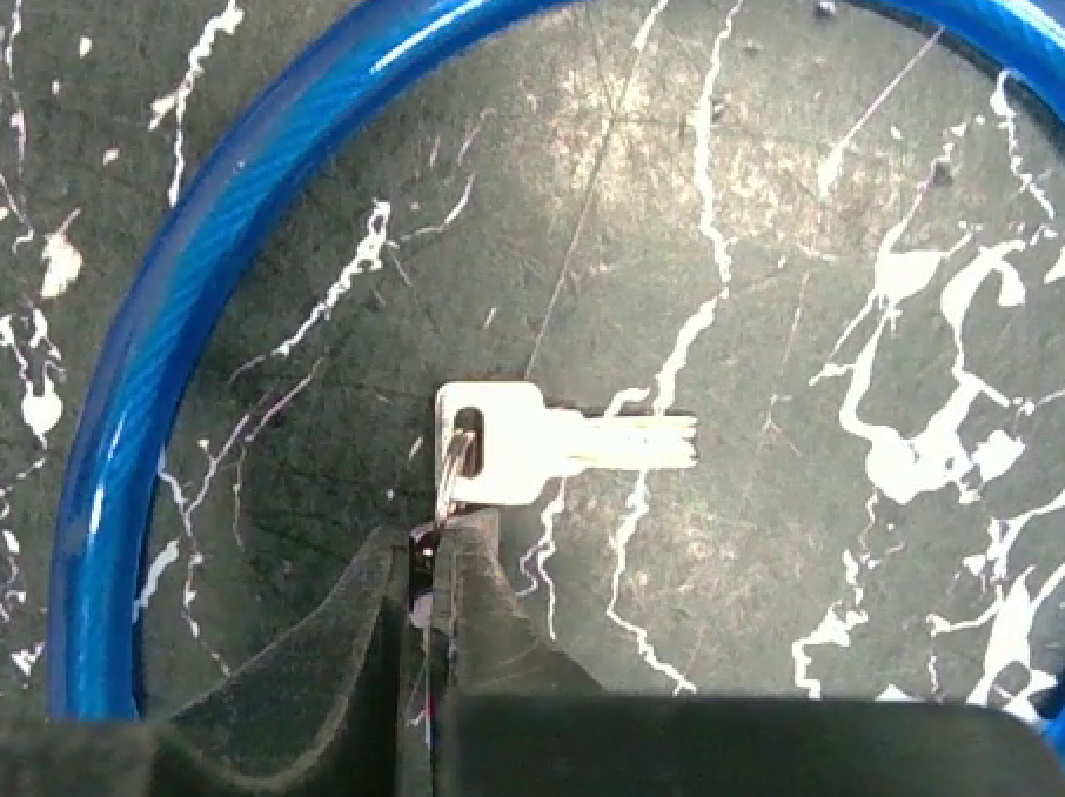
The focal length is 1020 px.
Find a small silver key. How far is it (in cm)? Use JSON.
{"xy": [551, 440], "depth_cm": 15.6}
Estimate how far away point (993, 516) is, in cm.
16.4
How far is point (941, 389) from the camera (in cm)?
15.8
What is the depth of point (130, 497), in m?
0.15
